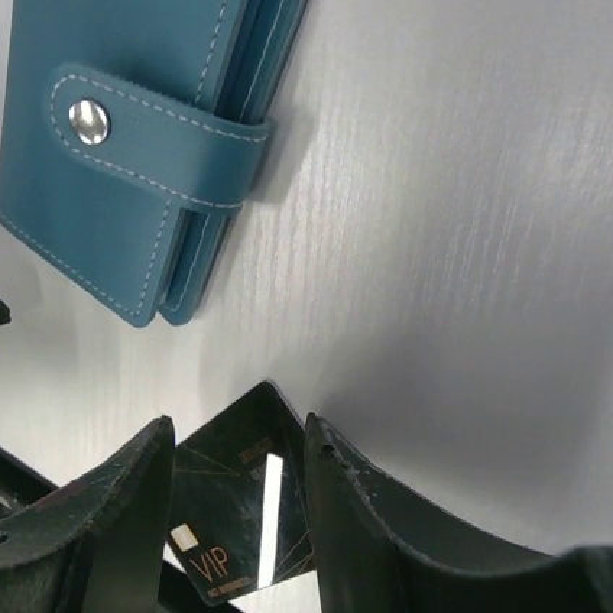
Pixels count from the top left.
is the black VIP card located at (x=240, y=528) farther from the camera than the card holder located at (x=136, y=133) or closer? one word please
farther
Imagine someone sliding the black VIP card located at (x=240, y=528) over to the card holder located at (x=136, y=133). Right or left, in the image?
left
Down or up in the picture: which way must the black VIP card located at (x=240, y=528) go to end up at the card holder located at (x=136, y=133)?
up
